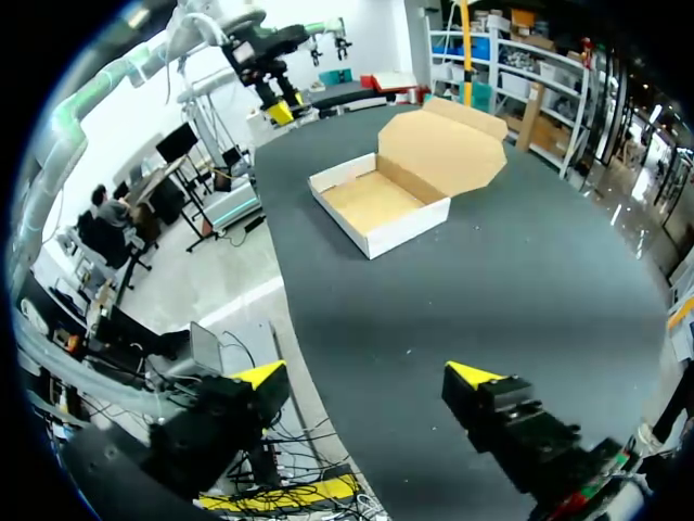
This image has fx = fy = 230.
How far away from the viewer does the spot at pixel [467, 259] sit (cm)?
28.3 centimetres

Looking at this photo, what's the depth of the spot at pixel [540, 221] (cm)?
30.9 centimetres

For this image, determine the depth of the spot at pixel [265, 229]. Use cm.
156.9 centimetres

